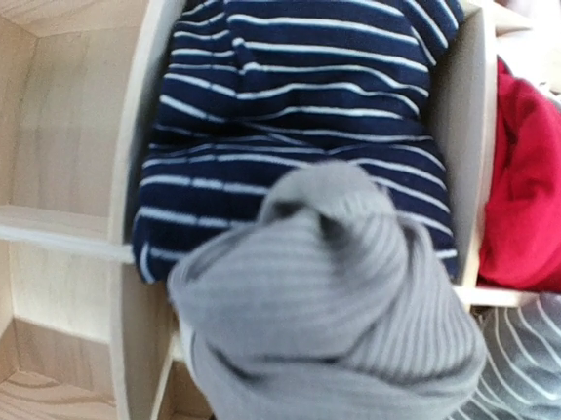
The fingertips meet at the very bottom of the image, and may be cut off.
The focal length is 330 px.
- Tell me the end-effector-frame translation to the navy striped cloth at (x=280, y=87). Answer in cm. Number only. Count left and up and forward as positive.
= [0.4, 9.0, 1.2]
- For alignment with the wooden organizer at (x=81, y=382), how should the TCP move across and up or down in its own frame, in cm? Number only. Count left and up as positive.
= [10.0, -2.3]
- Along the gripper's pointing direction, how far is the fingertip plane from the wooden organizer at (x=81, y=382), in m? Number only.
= 0.019
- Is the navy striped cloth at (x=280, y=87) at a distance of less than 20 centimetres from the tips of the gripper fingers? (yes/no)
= Yes
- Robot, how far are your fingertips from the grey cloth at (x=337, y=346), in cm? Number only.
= 5.9
